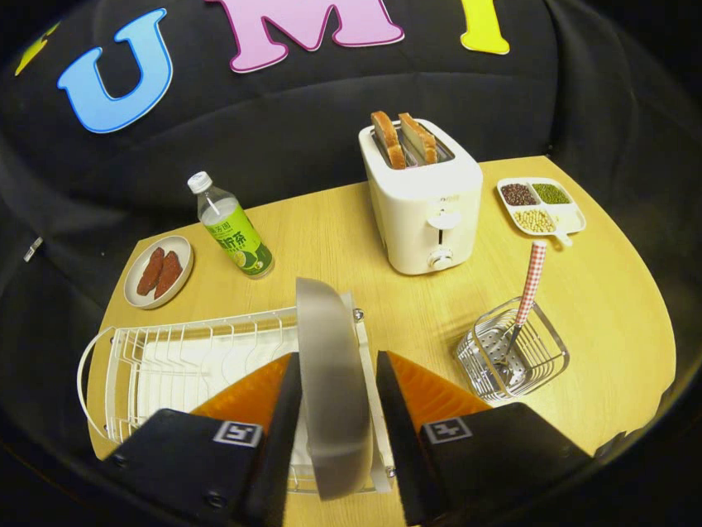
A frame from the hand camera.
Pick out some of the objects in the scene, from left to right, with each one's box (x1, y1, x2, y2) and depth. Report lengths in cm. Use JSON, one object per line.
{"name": "white dish rack", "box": [77, 294, 395, 492], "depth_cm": 32.3}
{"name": "white divided plate", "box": [124, 236, 193, 309], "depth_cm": 52.0}
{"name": "reddish brown food", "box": [136, 247, 165, 295], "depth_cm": 45.9}
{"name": "reddish brown food", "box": [155, 252, 182, 299], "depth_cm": 46.4}
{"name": "green labeled bottle", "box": [188, 171, 274, 279], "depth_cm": 32.6}
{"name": "white toaster", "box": [359, 118, 483, 275], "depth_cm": 27.1}
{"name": "bread slice", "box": [370, 111, 407, 170], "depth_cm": 28.0}
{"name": "bread slice", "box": [399, 113, 437, 165], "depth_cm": 28.2}
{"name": "metal wire basket", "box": [456, 297, 570, 402], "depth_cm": 25.2}
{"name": "white divided plate", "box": [496, 177, 586, 246], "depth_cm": 34.6}
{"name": "red checkered handle utensil", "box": [515, 240, 547, 327], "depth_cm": 18.4}

